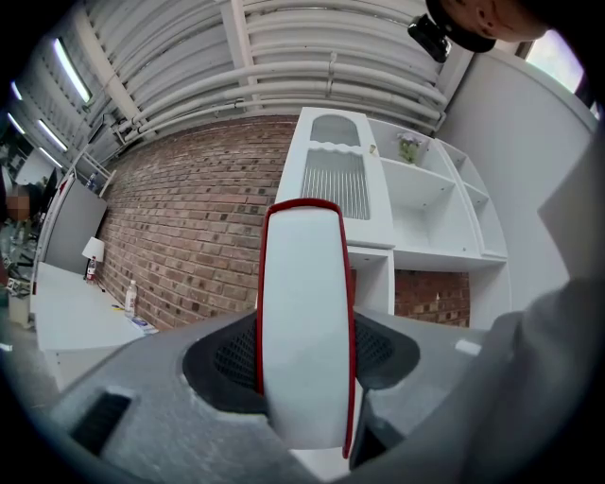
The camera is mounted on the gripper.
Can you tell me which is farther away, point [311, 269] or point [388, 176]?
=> Farther: point [388, 176]
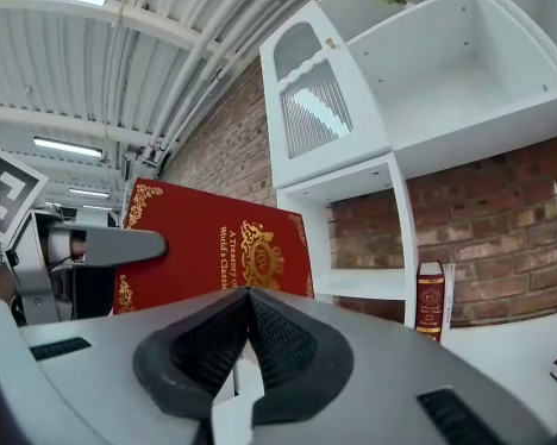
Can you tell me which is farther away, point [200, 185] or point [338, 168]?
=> Farther: point [200, 185]
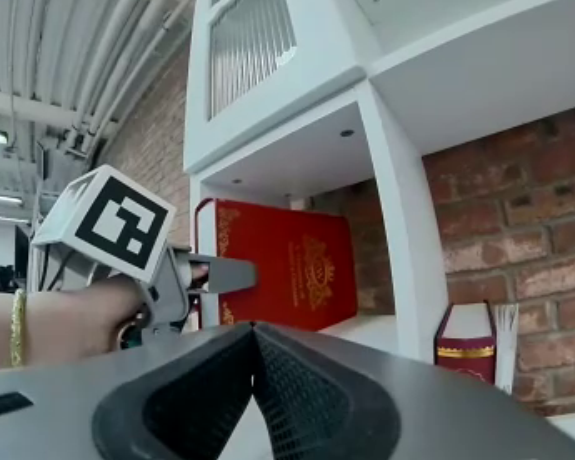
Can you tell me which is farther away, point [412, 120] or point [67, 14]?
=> Farther: point [67, 14]
